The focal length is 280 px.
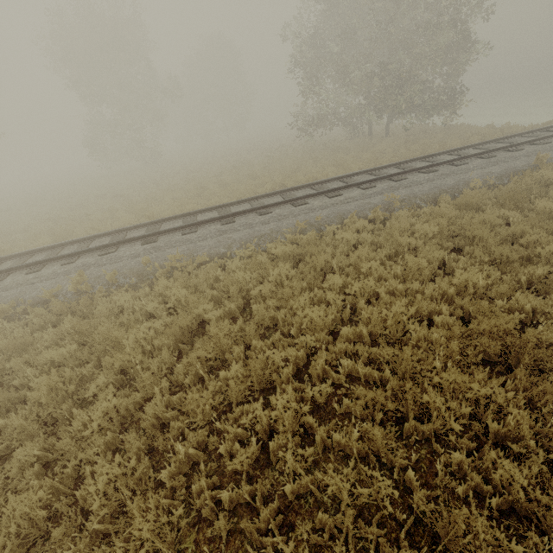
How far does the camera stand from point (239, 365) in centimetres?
466

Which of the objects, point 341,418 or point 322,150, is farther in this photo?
point 322,150

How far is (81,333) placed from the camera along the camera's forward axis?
6051 millimetres

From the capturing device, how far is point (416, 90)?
55.1 feet

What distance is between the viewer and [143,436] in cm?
387

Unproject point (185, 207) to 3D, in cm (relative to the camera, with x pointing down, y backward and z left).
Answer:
(-333, -1341, 442)

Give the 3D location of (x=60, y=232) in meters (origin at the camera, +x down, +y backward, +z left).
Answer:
(-2.04, -12.95, 10.13)

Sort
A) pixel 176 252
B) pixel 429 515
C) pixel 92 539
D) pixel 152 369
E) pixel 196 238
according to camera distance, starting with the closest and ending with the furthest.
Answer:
pixel 429 515 → pixel 92 539 → pixel 152 369 → pixel 176 252 → pixel 196 238

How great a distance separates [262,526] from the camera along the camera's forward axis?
290 centimetres

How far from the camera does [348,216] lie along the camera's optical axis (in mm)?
9156

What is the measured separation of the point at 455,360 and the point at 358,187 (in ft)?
27.6

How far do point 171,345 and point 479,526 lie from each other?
4.87 metres

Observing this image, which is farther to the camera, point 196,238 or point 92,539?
point 196,238

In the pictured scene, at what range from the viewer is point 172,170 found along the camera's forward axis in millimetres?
26719

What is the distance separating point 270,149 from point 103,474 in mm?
28256

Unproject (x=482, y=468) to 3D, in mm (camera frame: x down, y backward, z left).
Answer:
(2081, -2992, -2230)

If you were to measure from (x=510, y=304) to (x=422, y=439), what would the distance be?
3.02m

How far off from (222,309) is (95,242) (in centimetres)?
756

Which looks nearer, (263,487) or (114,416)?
(263,487)

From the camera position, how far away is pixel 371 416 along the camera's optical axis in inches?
151

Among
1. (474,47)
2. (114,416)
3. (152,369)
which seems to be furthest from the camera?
(474,47)

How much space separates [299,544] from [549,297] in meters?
5.47

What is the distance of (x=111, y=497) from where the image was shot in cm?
336
